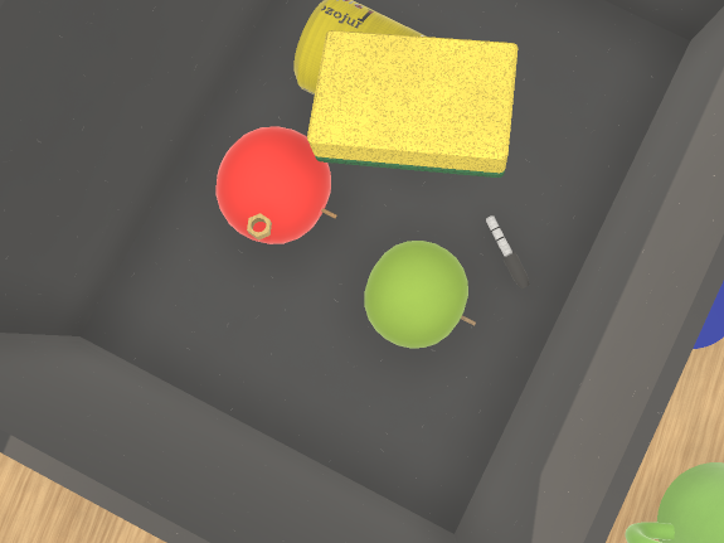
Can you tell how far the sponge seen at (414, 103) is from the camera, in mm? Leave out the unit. 375
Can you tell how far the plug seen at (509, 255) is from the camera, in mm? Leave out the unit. 455
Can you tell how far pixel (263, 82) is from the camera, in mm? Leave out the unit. 488
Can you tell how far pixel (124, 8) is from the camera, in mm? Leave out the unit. 340
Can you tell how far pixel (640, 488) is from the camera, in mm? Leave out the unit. 445
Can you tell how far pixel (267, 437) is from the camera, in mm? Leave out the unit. 452
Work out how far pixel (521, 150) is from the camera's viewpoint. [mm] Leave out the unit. 473
